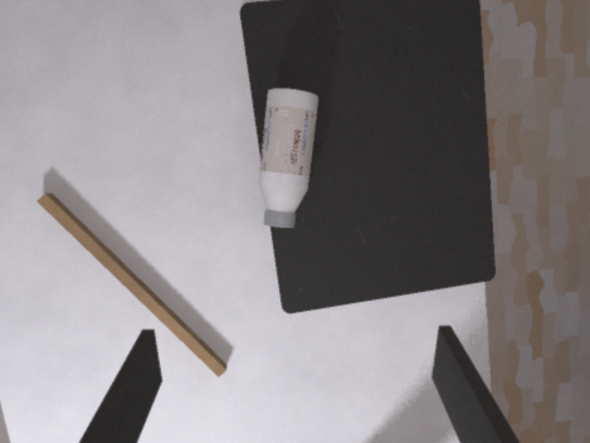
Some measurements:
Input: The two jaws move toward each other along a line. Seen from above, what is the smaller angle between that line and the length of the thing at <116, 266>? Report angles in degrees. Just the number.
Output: 49
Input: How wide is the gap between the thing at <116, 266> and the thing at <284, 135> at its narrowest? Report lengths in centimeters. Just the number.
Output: 12.9
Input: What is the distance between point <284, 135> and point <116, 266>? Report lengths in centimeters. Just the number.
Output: 20.1
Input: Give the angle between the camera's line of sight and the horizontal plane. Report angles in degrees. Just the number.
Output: 82
